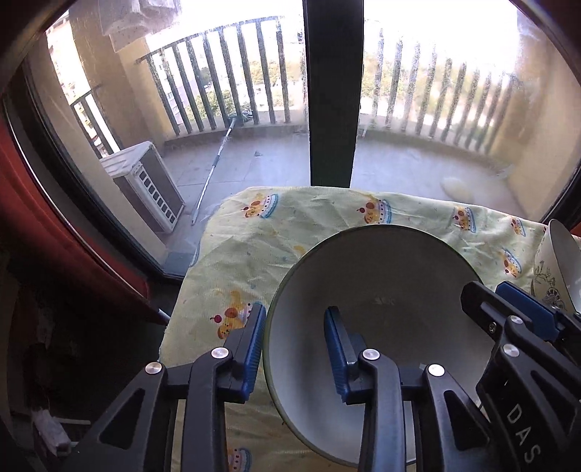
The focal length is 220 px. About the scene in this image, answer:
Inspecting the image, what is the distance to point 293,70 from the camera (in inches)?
49.58

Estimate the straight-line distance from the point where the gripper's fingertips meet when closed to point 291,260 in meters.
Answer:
0.06

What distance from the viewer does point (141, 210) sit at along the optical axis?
3.243ft

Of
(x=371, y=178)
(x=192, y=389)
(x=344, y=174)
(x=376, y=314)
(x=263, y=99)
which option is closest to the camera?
(x=192, y=389)

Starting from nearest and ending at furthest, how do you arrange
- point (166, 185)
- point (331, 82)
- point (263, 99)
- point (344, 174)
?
1. point (331, 82)
2. point (344, 174)
3. point (166, 185)
4. point (263, 99)

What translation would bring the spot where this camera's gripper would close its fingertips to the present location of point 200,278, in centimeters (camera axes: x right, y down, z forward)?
(-7.3, -1.5, 3.8)

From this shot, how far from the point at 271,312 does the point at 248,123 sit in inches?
81.65

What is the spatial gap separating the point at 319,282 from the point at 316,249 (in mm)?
17

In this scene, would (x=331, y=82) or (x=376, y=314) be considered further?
(x=331, y=82)

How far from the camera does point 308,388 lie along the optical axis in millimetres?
94

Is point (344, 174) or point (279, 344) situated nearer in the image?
point (279, 344)

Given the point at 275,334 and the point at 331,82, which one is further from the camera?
the point at 331,82

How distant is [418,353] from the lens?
0.374ft

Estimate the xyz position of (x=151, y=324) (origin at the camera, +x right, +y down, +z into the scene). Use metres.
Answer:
(-0.593, 0.298, 0.776)

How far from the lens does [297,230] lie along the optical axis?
204 millimetres

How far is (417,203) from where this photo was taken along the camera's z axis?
0.703 ft

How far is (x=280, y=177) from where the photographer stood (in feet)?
4.52

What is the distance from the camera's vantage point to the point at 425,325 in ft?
0.39

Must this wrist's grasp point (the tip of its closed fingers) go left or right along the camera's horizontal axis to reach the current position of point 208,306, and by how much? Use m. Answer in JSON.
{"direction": "left", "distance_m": 0.063}

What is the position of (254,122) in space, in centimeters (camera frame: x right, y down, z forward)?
(-34.0, -115.5, 171.1)

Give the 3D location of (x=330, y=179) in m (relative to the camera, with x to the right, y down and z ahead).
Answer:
(0.066, -0.131, 0.374)

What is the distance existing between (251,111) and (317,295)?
195.9cm

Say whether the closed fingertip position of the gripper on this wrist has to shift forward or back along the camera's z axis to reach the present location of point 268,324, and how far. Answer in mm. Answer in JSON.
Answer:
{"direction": "back", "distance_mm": 35}

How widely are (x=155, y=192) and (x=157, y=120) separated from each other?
44.94 inches

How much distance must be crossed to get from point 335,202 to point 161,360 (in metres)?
0.21

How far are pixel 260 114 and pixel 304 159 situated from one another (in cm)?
64.9

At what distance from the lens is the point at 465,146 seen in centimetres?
144.7
